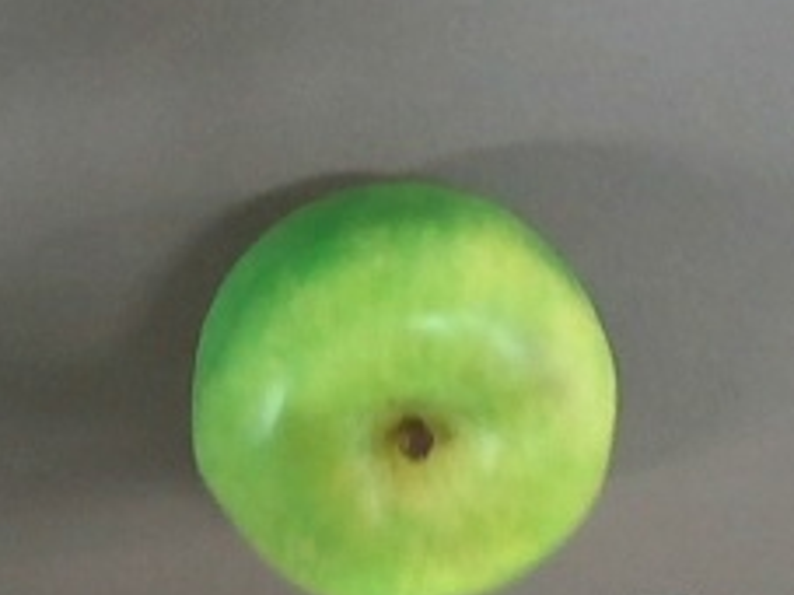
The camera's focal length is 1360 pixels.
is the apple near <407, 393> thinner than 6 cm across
no
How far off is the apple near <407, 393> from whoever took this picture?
0.247 m
